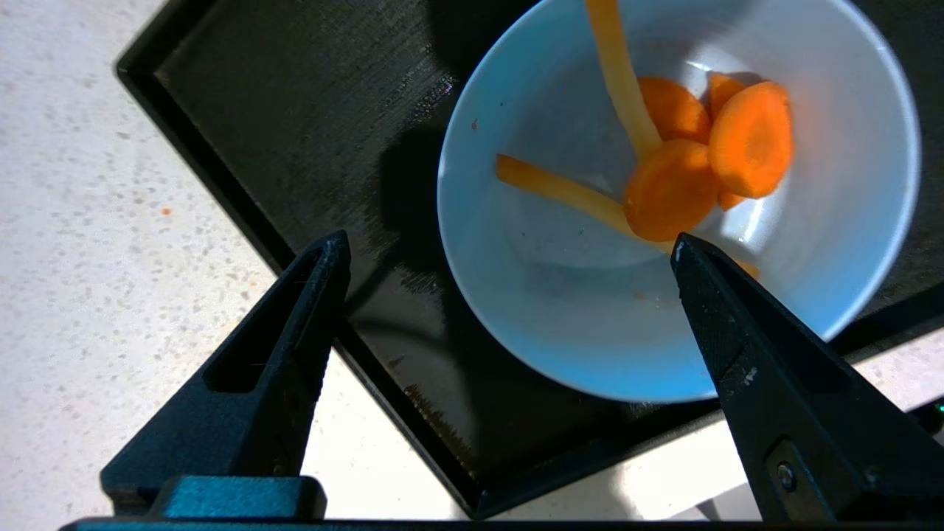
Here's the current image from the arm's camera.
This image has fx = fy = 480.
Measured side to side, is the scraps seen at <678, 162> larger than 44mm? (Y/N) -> N
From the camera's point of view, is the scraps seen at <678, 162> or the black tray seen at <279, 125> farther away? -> black tray
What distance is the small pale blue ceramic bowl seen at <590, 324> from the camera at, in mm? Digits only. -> 171
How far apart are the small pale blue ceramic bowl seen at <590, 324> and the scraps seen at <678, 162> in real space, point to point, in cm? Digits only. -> 6.3
